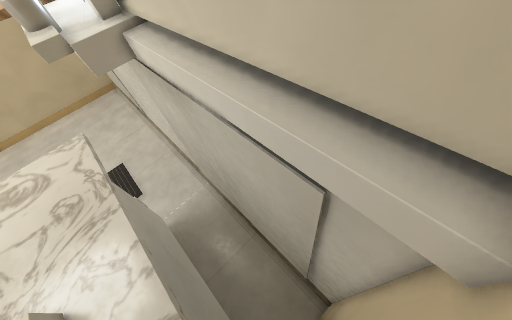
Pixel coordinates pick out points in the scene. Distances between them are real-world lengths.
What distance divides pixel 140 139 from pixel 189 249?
1380mm

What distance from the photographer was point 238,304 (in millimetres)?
1227

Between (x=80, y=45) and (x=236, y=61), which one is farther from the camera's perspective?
(x=80, y=45)

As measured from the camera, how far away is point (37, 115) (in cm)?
258.4

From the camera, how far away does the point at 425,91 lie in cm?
15.2

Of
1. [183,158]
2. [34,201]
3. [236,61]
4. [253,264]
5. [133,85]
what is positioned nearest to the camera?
[236,61]

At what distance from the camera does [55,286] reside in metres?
0.561

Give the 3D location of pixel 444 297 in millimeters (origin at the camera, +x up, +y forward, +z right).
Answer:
(-130, 199, 178)

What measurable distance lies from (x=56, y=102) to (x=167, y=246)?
2.800m

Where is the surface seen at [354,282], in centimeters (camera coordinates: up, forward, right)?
(-33.5, 57.6, 26.9)

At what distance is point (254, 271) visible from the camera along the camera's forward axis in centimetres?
131.6

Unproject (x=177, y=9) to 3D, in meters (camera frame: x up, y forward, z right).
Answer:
(0.244, 0.342, -0.127)

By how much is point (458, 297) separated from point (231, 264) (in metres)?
1.349

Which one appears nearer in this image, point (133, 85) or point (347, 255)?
point (347, 255)

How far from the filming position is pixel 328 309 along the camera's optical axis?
105.4 centimetres

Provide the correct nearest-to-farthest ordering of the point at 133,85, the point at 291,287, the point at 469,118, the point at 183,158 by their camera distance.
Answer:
the point at 469,118, the point at 291,287, the point at 133,85, the point at 183,158

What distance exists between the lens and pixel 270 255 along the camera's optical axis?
135.6 centimetres

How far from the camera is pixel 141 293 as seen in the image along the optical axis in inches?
20.34

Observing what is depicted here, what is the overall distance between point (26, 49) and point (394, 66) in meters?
3.485

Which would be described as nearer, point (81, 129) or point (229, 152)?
point (229, 152)

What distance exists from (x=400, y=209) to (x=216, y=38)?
315mm

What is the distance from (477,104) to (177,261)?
1.219 metres

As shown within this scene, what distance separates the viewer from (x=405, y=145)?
0.651ft
